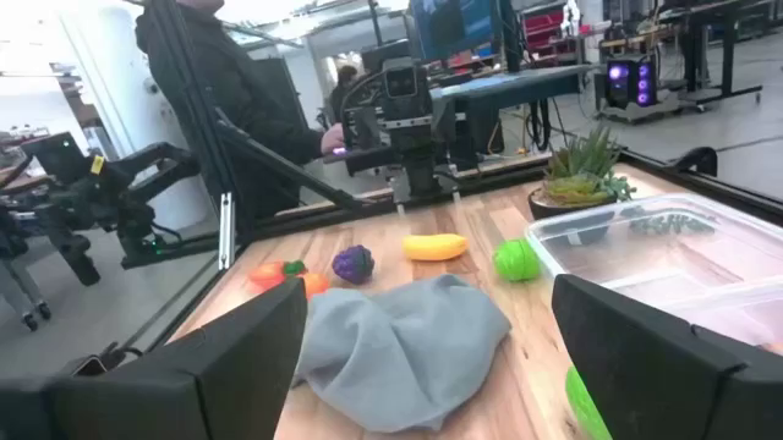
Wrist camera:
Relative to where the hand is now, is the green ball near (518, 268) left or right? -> Right, as far as I can tell.
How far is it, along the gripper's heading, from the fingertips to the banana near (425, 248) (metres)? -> 0.387 metres in the pointing direction.
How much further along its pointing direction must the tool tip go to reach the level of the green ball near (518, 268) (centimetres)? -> 28.8 centimetres or so.
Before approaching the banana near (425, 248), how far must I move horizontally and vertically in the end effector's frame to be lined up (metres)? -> The sideways and vertical offset from the gripper's axis to the banana near (425, 248) is 0.031 metres right and 0.163 metres down.
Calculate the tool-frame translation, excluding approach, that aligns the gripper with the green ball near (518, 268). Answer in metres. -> Move the gripper 0.123 metres right and 0.141 metres down.
